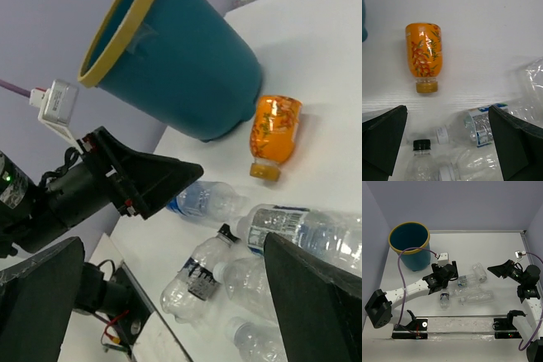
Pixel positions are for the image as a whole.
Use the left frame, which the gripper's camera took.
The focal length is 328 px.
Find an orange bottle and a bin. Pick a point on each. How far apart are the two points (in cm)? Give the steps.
Orange bottle: pixel (274, 128), depth ≈ 44.7 cm
Bin: pixel (193, 73), depth ≈ 50.7 cm
Gap across the image ≈ 14.8 cm
Depth gap = 50.7 − 44.7 = 6.0 cm
Total distance = √(gap across the image² + depth gap²) = √(14.8² + 6.0²) = 16.0 cm
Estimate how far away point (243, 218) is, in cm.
43.1
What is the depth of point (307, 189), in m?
0.432
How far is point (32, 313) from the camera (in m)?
0.099
